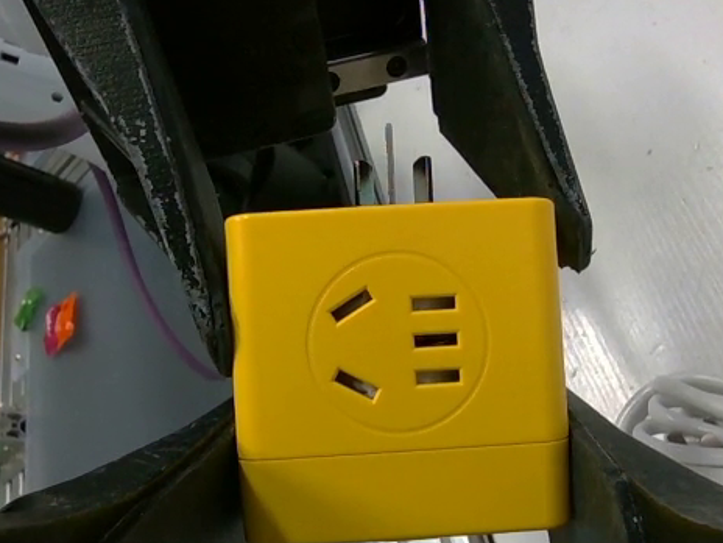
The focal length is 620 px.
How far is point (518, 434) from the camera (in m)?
0.11
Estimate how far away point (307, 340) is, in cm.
10.5
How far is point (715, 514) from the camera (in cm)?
6.8
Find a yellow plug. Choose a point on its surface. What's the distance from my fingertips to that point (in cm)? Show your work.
Where the fingertips would meet: at (409, 390), depth ≈ 14.9 cm
Yellow plug: at (404, 414), depth ≈ 10.5 cm
Forward = object depth - fingertip depth = 10.5 - 14.9 = -4.4 cm
Right of the fingertips ≈ 0.1 cm
Down from the fingertips ≈ -0.1 cm
Total distance = √(forward² + right² + down²) = √((-4.4)² + 0.1² + (-0.1)²) = 4.4 cm
